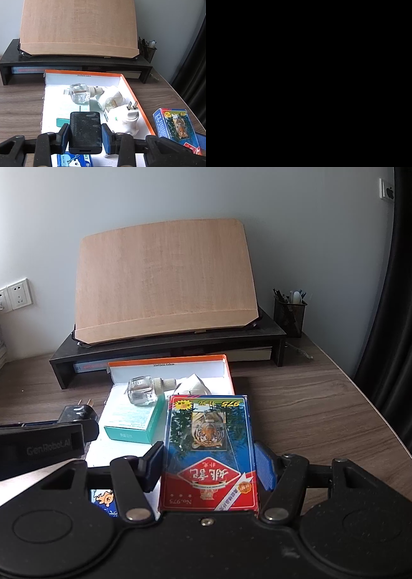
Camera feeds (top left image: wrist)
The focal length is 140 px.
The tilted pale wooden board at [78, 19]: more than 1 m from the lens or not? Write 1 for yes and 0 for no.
0
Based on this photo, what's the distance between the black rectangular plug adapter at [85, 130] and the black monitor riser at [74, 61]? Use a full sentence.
Measured point to point, the black rectangular plug adapter at [85, 130] and the black monitor riser at [74, 61] are 0.274 m apart.
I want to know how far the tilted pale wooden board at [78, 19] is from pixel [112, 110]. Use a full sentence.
The straight-line distance between the tilted pale wooden board at [78, 19] and pixel [112, 110] is 0.296 m.
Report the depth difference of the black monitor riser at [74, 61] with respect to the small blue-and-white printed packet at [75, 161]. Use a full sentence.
Compared with the small blue-and-white printed packet at [75, 161], the black monitor riser at [74, 61] is farther from the lens by 0.177 m.
